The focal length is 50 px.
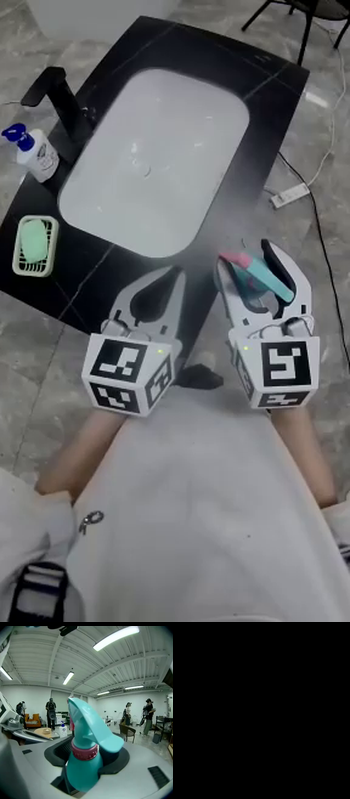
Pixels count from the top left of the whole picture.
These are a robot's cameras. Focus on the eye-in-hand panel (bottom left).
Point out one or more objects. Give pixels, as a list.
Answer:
- bottle (82, 761)

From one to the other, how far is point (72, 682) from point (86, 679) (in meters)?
1.041

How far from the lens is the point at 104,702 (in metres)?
4.944

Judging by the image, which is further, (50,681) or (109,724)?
(50,681)

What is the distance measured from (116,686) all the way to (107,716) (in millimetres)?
2433

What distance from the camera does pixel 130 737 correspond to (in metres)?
1.567

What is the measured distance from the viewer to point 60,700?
3642mm

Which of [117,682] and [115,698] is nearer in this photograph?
[117,682]

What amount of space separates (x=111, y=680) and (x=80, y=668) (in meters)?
1.953

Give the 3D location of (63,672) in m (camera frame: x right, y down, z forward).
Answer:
(-1.132, -1.931, 1.977)

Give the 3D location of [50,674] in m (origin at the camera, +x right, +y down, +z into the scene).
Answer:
(-1.646, -1.711, 1.682)

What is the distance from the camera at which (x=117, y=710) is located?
13.046 feet

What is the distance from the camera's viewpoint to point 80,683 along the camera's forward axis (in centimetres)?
277.7

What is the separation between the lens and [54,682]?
2704 mm

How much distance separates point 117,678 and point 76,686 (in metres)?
2.705

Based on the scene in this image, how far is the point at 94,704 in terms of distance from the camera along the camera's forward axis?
5.414 meters

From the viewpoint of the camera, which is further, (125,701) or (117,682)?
(125,701)

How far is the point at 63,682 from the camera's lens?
7.704 feet
